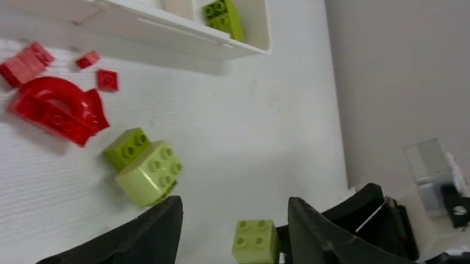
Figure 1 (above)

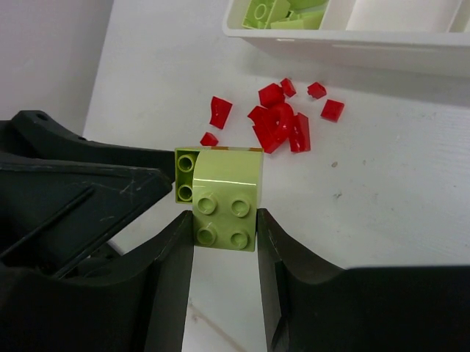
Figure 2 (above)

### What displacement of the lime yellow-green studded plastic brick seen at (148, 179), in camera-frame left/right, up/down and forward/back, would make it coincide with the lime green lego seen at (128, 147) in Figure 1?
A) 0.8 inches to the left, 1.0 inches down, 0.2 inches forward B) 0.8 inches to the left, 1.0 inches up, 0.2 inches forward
B) 0.8 inches to the left, 1.0 inches up, 0.2 inches forward

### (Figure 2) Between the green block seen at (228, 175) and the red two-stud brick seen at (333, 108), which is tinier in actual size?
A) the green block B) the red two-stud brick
B) the red two-stud brick

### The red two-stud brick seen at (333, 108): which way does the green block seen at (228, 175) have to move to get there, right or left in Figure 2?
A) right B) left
A) right

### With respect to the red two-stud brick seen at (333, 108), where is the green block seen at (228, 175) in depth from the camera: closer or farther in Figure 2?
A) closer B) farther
A) closer

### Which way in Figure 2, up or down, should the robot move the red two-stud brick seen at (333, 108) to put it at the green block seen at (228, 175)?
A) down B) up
A) down

